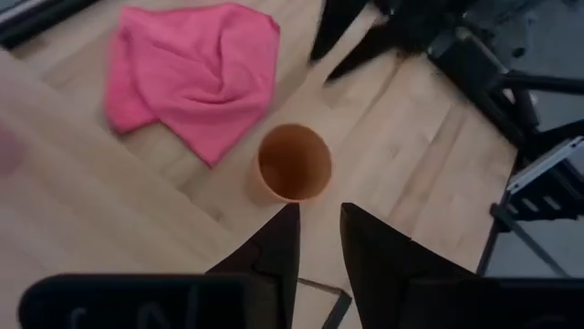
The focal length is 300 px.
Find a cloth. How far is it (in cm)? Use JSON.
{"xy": [186, 68], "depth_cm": 40.2}
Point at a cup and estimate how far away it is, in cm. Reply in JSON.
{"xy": [292, 164], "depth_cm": 40.1}
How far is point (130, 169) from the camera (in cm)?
32.1
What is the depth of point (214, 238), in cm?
33.6
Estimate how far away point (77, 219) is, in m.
0.293
